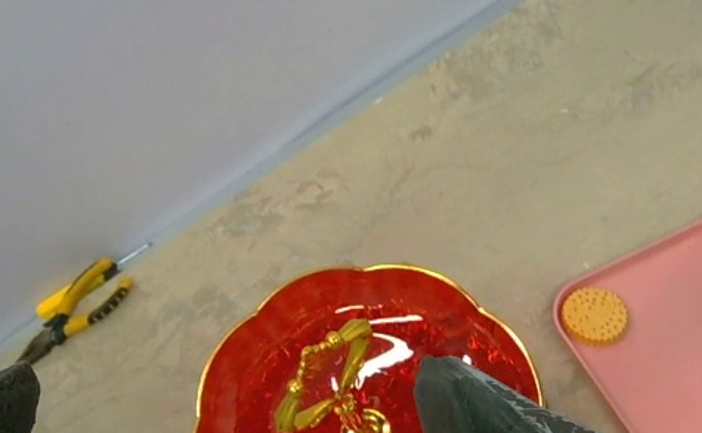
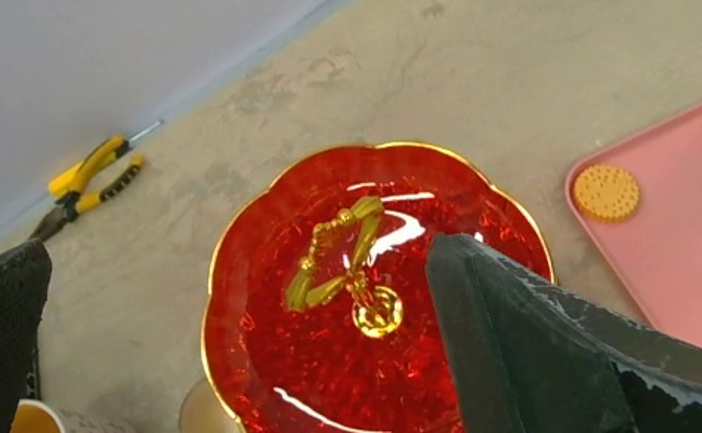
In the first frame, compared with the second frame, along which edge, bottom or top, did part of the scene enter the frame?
top

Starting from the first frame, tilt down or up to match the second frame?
down

